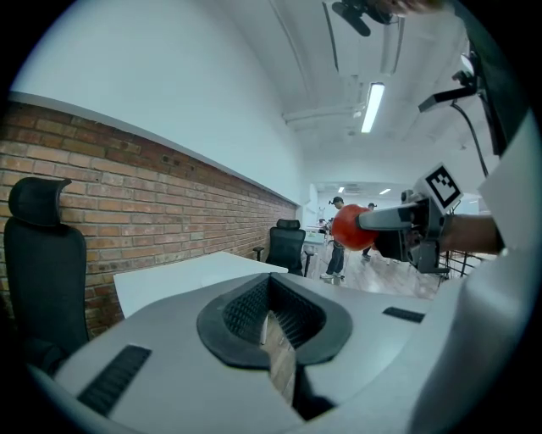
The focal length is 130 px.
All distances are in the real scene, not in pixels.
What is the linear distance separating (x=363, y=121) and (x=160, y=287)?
3258 millimetres

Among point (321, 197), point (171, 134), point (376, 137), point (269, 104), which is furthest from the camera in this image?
point (321, 197)

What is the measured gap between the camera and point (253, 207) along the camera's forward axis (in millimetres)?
1412

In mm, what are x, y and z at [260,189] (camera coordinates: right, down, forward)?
(-117, -337, 1516)

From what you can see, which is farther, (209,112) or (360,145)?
(360,145)

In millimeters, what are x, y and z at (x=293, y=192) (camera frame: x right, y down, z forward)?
(457, -481, 2458)

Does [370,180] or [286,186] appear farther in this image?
[370,180]

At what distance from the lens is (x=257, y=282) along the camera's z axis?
9.2cm

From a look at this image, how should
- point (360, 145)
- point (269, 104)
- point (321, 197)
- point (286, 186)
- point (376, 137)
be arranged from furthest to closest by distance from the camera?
point (321, 197) → point (360, 145) → point (376, 137) → point (286, 186) → point (269, 104)

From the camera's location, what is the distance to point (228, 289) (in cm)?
8.2

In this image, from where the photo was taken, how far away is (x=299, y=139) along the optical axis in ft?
9.43

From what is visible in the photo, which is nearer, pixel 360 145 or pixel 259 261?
pixel 259 261

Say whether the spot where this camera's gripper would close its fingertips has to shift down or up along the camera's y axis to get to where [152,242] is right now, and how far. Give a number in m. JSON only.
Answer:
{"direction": "down", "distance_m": 0.077}

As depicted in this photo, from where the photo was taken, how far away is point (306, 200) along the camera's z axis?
3.52 m

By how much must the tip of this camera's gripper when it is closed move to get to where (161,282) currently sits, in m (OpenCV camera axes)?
(-0.469, 0.224, 0.300)

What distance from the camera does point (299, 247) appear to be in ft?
5.22

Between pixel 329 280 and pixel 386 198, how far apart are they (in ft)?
14.14

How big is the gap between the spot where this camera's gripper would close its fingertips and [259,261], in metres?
1.35

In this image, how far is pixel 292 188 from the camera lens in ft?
7.87

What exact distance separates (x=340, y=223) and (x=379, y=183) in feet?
12.80

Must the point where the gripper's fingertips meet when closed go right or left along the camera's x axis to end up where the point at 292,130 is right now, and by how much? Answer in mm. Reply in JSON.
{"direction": "right", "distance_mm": 448}

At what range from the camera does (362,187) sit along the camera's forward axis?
3923 mm

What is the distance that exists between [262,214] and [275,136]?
107.3 cm

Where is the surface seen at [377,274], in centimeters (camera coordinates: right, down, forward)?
(228.8, 121.7, 212.9)

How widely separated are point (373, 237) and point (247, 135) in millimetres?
1157

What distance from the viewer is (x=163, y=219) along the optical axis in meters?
0.56

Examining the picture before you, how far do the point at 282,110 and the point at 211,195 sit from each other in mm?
1921
